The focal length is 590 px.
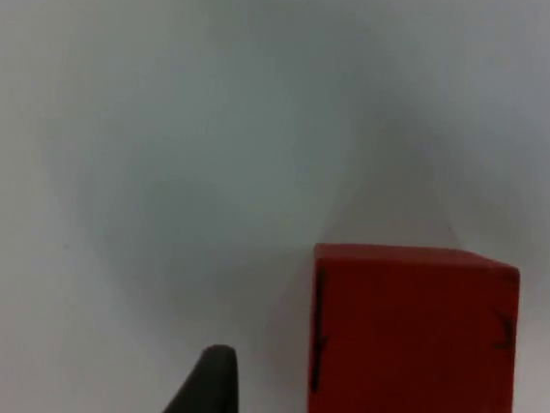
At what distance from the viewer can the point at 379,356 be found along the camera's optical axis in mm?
150

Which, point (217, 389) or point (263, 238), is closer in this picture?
point (217, 389)

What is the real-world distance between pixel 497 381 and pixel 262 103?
0.120 metres

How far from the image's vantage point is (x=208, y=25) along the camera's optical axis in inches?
8.57

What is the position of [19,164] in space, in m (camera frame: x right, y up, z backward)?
(-0.095, 0.015, -0.220)

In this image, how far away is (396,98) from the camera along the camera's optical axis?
209mm

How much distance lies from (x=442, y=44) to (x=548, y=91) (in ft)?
0.127

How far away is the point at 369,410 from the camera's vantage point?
14.9 centimetres

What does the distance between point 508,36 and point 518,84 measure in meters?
0.017

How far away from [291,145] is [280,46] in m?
0.036

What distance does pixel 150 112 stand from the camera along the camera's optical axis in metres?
0.217

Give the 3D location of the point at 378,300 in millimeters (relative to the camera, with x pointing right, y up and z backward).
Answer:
(27, -24, -151)

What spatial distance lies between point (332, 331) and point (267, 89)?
99 mm

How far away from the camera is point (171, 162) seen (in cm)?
21.5

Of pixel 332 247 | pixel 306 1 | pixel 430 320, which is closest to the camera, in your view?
pixel 430 320

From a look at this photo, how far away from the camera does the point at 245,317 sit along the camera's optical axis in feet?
0.683

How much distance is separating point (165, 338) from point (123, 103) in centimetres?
8.7

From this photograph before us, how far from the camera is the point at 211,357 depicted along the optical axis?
0.357 ft

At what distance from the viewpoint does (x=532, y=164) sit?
203 mm

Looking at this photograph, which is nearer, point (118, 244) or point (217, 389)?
point (217, 389)

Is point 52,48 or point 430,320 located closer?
point 430,320

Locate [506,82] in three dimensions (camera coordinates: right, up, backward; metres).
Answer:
(0.079, 0.042, -0.206)

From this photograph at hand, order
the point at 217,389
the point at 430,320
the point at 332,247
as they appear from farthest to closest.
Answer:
1. the point at 332,247
2. the point at 430,320
3. the point at 217,389
